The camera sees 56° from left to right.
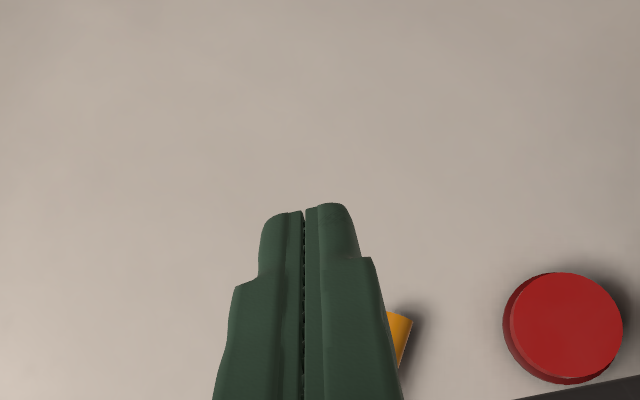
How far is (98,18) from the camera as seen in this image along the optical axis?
41.7cm

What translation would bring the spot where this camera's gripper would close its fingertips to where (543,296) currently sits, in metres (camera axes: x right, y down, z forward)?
(0.112, 0.037, 0.141)

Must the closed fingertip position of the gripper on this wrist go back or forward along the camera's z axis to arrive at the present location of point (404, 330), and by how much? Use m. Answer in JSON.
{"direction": "forward", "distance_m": 0.151}

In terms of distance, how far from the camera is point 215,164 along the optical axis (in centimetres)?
36.6

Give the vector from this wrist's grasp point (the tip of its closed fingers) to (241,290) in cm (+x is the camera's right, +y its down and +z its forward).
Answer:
(-1.4, 0.7, -3.3)

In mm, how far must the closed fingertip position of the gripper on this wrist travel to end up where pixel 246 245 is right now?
198

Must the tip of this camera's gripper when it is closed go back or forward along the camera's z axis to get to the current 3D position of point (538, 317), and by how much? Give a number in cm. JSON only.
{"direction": "forward", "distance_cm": 13.8}

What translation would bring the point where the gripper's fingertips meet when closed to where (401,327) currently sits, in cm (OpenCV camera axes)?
(4.3, 5.4, 15.0)

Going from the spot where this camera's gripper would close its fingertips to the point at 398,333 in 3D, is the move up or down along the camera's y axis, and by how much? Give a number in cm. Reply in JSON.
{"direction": "down", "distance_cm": 5.7}

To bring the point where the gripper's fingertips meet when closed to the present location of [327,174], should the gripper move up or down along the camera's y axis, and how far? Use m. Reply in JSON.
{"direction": "up", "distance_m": 0.026}

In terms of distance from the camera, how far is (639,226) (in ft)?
1.031

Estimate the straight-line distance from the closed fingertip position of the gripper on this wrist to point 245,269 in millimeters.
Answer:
195

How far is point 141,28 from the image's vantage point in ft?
1.341

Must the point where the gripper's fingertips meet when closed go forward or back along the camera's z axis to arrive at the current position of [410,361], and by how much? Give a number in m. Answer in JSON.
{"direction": "forward", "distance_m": 0.158}

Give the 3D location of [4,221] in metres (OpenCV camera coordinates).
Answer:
(-0.199, 0.014, 0.376)

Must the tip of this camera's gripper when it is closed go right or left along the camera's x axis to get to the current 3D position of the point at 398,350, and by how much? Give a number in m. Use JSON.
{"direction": "right", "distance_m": 0.041}

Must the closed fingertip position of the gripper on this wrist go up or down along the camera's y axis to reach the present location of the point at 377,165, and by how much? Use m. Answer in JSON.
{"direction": "up", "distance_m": 0.031}

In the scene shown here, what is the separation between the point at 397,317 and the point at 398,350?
1.6 centimetres
